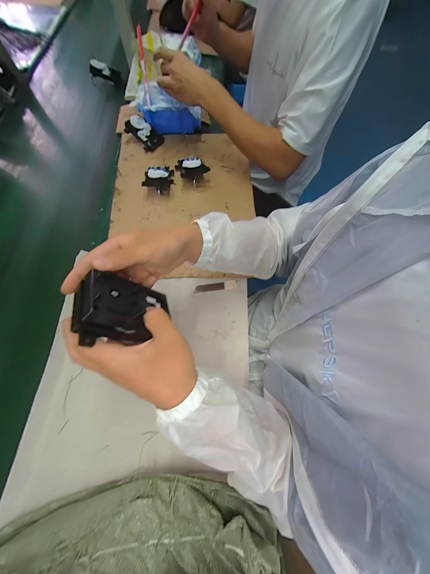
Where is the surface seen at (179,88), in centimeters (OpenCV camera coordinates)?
(-8.7, -49.0, 48.1)

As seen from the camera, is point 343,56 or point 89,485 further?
point 343,56

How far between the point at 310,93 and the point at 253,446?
24.63 inches

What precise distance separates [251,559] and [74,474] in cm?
29.2

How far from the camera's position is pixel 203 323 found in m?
0.422

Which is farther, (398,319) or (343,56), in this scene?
(343,56)

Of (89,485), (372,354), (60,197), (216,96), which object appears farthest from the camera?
(60,197)

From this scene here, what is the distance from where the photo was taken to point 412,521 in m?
0.123

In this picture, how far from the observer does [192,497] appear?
308mm

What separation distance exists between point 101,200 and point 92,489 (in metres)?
0.634

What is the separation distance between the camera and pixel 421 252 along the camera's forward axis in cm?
15.8

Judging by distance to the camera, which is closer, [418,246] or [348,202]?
[418,246]

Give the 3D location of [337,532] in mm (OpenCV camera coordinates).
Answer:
(98, 195, 155)

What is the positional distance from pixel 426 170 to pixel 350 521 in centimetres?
30.3

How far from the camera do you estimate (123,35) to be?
0.697 metres

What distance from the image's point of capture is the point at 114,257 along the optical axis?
0.711 feet

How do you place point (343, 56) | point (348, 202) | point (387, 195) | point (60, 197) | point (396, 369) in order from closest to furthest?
point (396, 369), point (387, 195), point (348, 202), point (343, 56), point (60, 197)

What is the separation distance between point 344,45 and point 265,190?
1.236 ft

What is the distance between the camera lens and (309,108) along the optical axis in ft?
1.364

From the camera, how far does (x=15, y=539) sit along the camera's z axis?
0.892 ft

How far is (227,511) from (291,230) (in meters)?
0.461

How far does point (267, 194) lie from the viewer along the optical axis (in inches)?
28.98

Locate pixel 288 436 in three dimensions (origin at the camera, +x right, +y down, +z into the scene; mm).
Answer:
(98, 201, 262)
